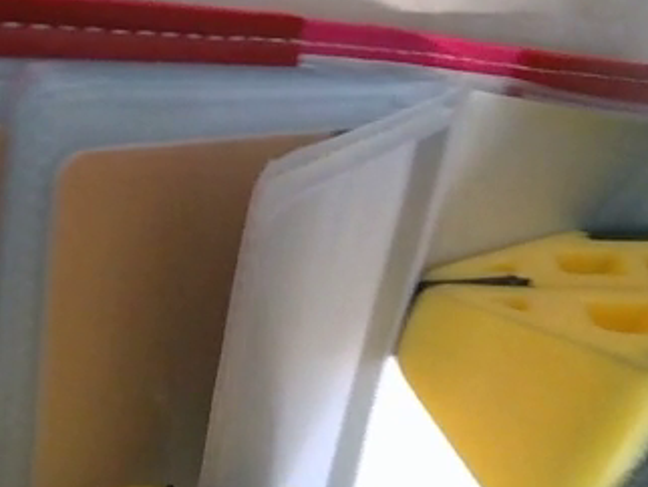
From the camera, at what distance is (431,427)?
0.167 metres

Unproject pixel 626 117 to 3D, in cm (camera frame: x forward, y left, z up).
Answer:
(15.7, -5.7, 2.4)

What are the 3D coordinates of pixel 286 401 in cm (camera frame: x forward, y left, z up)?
(10.4, 0.5, -2.1)

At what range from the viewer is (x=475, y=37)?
0.122 m

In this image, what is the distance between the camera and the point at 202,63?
3.38 inches

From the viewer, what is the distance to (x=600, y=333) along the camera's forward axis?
11.2 centimetres

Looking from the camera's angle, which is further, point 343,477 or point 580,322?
point 343,477

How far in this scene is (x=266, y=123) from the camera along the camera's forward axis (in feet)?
0.288

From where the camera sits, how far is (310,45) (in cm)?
9.9

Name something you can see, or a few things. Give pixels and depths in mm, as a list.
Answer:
- tan card (139,333): 86 mm
- pale leaf (298,333): 100 mm

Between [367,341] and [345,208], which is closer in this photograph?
[345,208]

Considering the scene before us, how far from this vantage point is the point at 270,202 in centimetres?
8.3

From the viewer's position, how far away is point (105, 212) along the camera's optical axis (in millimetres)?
76

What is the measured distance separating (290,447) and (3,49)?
0.067 m

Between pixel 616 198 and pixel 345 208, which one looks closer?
pixel 345 208

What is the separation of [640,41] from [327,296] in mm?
90
